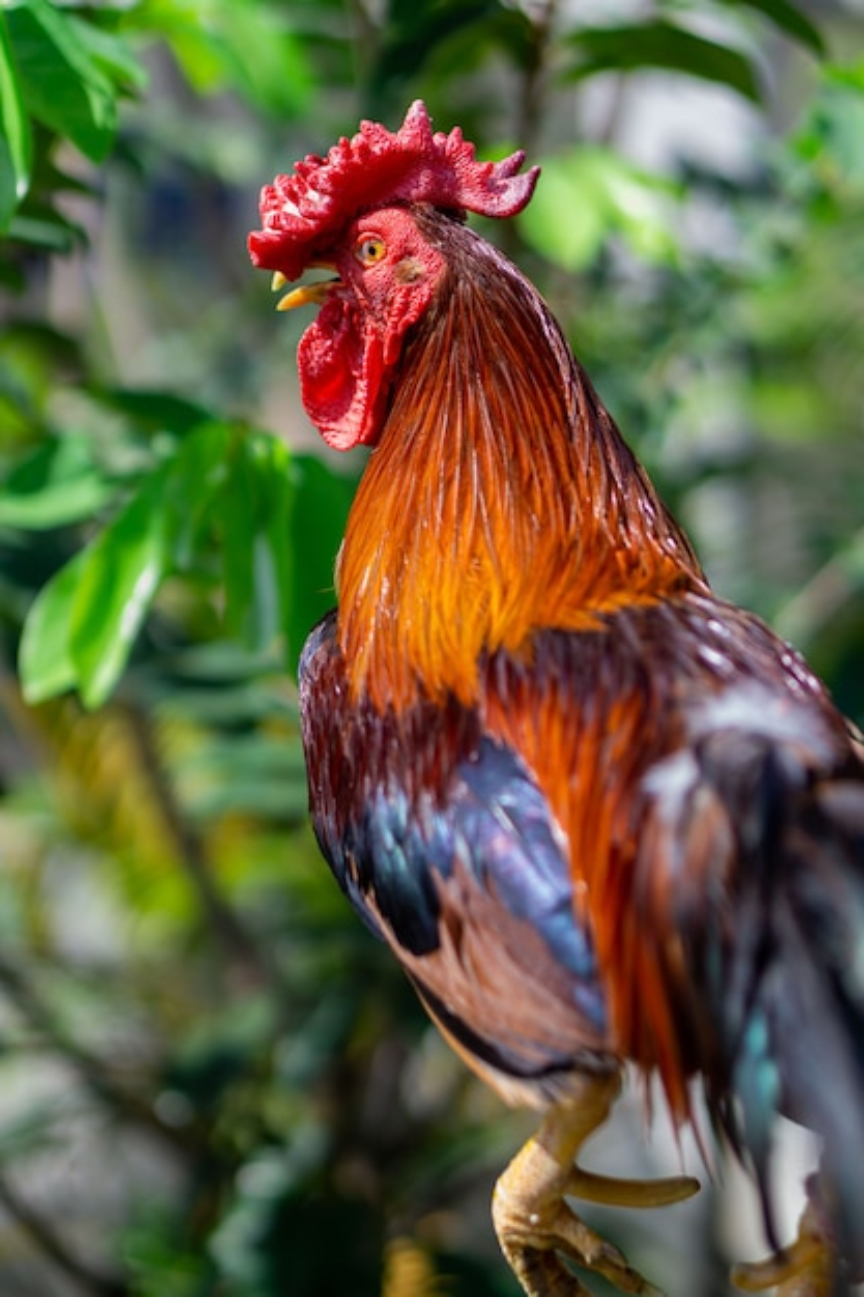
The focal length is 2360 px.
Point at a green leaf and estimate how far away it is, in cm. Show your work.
Position in the image: (119, 589)
Edge pixels: (85, 705), (160, 467)
Apparent size = √((160 − 85)² + (705 − 467)²) = 250 px
Physical size ≈ 8.5 cm
Distance from the camera = focal length × physical size ÷ apparent size = 2360 × 8.5 ÷ 250 = 80.2 cm
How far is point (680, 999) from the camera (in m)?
0.58
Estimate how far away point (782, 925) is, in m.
0.56
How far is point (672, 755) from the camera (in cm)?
58.8
